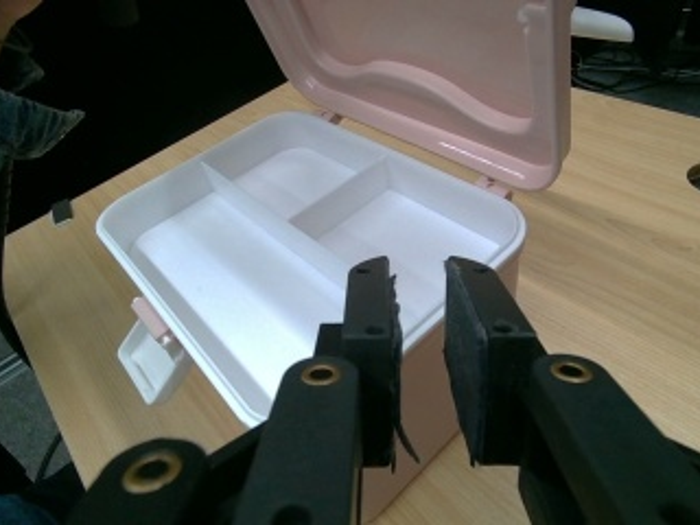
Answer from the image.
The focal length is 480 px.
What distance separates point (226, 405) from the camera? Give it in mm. about 340 millimeters
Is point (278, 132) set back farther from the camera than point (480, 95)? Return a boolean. true
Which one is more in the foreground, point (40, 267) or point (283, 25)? point (283, 25)
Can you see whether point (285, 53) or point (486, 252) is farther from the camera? point (285, 53)
